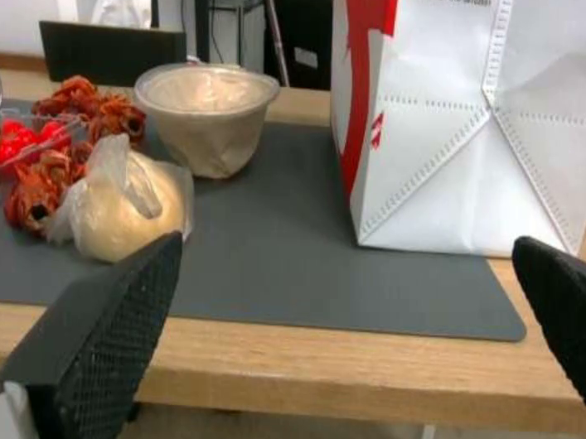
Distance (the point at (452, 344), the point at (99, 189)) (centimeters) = 25.5
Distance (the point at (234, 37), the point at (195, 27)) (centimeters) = 42.4
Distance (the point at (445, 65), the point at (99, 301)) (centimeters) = 26.7
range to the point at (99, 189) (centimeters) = 29.5
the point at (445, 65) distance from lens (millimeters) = 285
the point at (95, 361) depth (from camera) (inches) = 3.0
